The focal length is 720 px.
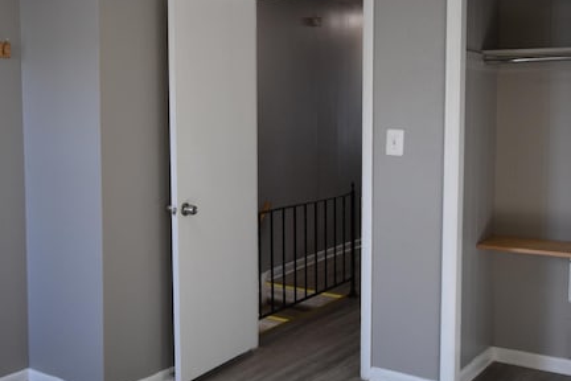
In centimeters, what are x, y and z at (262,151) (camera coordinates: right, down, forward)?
(-19, -31, 571)

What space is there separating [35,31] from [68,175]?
71 centimetres

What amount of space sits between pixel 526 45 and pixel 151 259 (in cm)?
225

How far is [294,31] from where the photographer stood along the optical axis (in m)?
6.03

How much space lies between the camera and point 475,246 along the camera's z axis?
365 cm

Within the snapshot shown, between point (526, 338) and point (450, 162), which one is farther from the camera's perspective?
point (526, 338)

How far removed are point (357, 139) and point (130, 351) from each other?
420 cm

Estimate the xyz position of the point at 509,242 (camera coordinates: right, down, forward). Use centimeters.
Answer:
(113, 26, 372)

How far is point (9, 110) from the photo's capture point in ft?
10.9

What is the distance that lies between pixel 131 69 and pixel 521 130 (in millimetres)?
2058

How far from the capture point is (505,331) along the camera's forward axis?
398cm

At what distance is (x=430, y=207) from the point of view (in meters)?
3.42

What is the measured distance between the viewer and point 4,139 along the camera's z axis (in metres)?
3.31

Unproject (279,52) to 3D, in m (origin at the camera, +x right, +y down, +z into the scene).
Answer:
(-0.05, -1.14, 5.88)

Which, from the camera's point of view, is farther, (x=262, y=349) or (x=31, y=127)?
(x=262, y=349)

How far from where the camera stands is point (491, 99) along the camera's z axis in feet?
12.5

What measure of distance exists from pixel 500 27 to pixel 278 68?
2.32m

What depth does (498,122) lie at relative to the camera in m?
3.90

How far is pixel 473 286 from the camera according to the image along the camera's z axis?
3.69m

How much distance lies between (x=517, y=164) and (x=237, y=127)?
4.93 feet

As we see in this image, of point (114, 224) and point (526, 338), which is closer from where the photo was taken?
point (114, 224)
